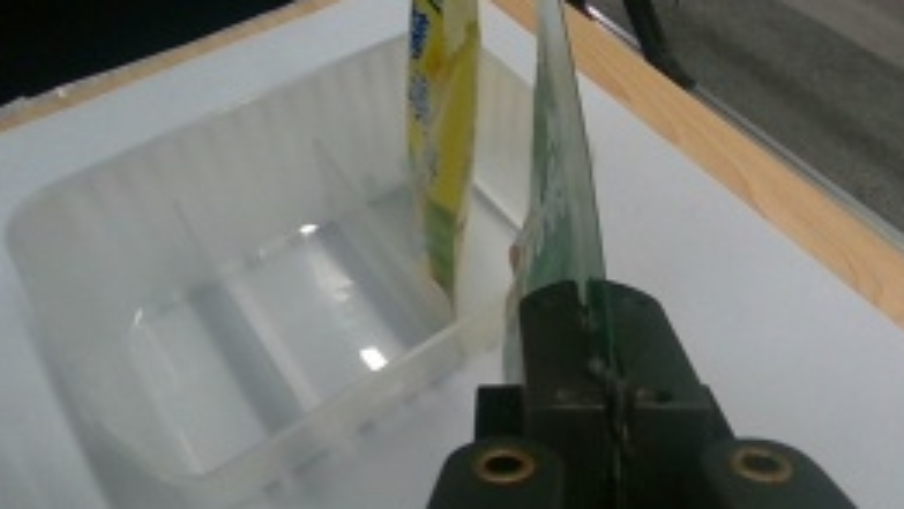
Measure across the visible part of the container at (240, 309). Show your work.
Actual size: about 16.2 cm
Edge pixels: (236, 107), (372, 418)
Apparent size = sqrt((372 - 236)^2 + (418 - 107)^2) = 339 px
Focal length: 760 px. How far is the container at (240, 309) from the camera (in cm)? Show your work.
Distance from the camera = focal length * actual size / apparent size = 760 * 16.2 / 339 = 36.3 cm
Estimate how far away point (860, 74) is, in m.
1.525
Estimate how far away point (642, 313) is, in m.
0.103
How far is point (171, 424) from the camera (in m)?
0.361
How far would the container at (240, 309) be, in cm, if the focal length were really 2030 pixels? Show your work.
Distance from the camera = focal length * actual size / apparent size = 2030 * 16.2 / 339 = 97.0 cm
